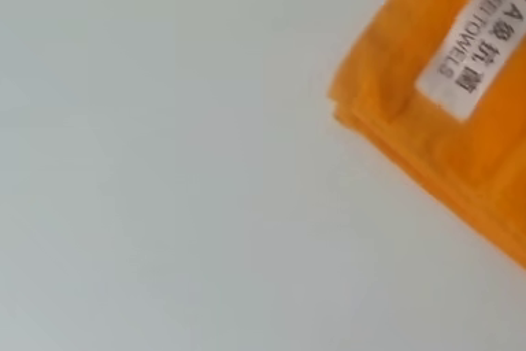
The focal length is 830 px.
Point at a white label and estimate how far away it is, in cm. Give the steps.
Location: (492, 26)
Opposite edges: (458, 16), (511, 54)
Apparent span = sqrt((511 - 458)^2 + (54 - 16)^2) = 65 px
Physical span: about 3.1 cm
Distance = focal length * physical span / apparent span = 830 * 3.1 / 65 = 39.6 cm
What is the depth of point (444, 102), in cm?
39.2
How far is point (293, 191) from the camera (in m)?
0.392
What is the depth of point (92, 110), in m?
0.397
